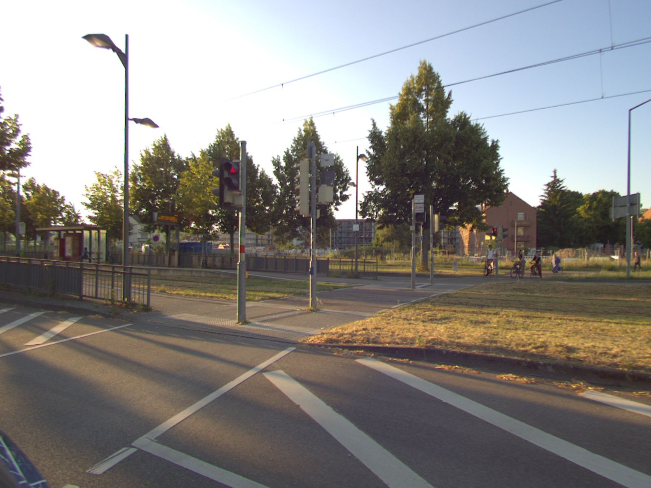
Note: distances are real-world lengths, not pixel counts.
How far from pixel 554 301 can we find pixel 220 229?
34.4 meters

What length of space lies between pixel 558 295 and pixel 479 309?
4.81 metres

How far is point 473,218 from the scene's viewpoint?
3057cm

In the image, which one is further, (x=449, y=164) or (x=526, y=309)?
(x=449, y=164)

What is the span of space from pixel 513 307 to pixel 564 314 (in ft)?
4.10

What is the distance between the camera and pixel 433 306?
10.3 metres

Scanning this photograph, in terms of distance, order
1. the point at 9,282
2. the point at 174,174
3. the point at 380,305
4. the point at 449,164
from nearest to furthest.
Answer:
the point at 380,305, the point at 9,282, the point at 449,164, the point at 174,174

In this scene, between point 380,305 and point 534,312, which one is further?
point 380,305

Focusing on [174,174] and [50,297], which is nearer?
[50,297]

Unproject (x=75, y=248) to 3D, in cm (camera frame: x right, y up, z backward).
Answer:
(-2055, -38, -3408)

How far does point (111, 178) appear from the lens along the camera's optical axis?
30.7 m

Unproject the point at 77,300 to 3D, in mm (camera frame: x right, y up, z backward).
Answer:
(-6497, -1427, -10868)

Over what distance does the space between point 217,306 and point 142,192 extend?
38151 mm

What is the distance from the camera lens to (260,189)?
3994 cm

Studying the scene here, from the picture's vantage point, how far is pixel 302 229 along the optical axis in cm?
3623

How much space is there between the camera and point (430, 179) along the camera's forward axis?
28425 mm

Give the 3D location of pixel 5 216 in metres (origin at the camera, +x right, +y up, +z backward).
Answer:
(-31.83, 2.69, -41.35)

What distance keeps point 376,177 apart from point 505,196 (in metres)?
9.48

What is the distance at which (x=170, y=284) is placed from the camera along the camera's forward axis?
1813 centimetres

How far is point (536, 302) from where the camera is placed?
10965mm

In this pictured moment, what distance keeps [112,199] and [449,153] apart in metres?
24.6

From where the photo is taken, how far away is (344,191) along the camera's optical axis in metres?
35.5

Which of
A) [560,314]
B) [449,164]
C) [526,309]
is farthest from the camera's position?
[449,164]
